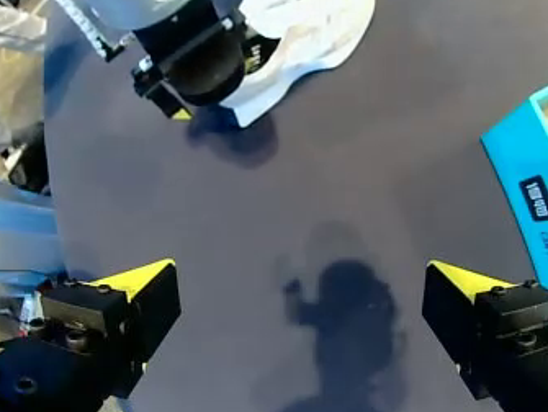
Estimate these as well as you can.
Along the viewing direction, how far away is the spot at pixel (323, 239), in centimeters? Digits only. 42.4
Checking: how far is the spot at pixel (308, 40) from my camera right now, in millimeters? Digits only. 373
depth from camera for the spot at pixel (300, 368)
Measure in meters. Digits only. 0.414
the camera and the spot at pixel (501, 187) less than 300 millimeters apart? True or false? False
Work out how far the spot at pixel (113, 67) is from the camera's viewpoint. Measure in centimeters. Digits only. 50.3
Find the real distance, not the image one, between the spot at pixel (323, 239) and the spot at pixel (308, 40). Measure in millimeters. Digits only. 245
